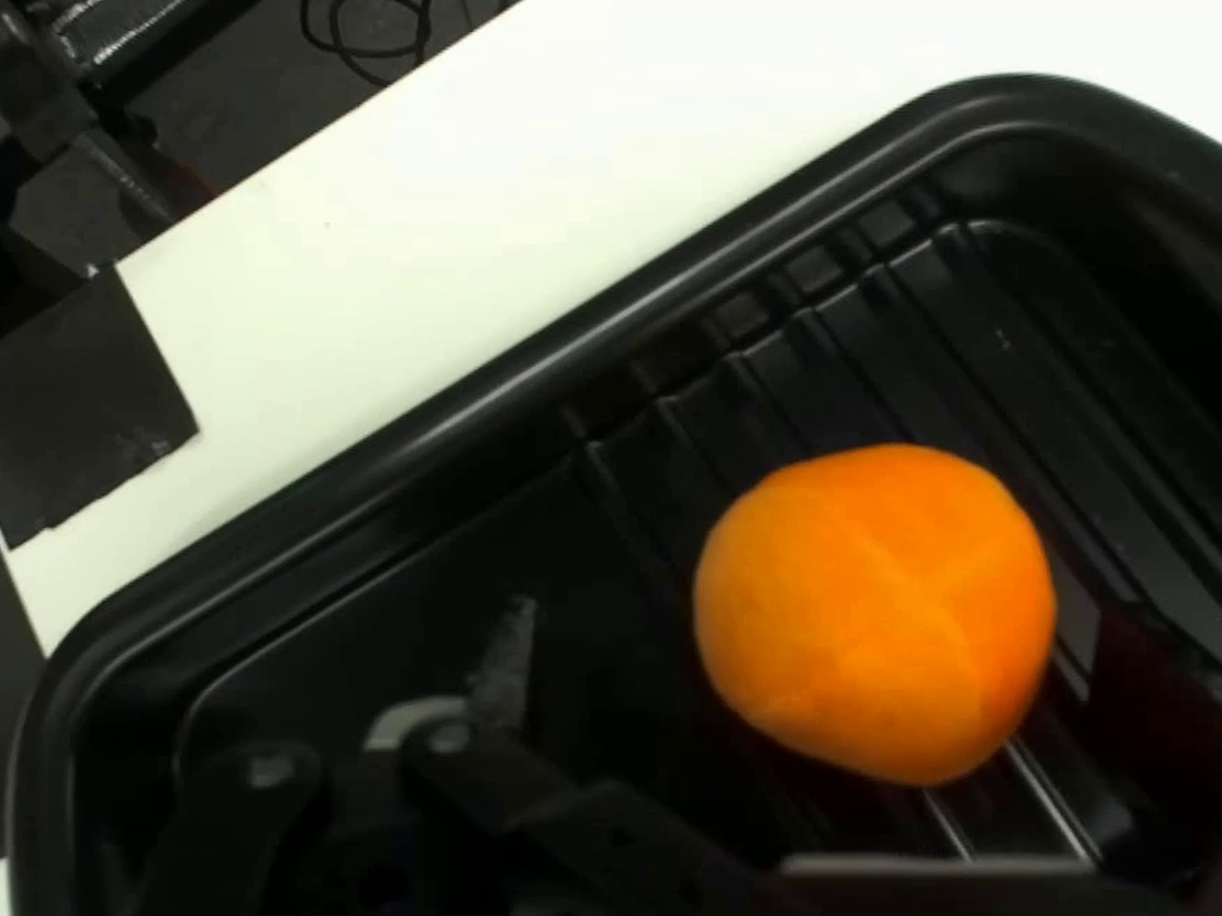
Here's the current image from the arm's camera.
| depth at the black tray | 200 mm. |
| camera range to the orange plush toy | 148 mm. |
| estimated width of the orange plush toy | 54 mm. |
